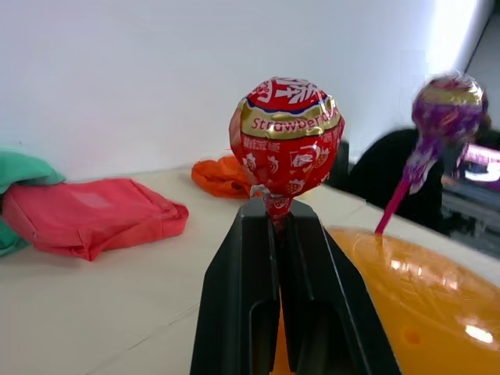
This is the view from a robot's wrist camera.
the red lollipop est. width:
2.8 centimetres
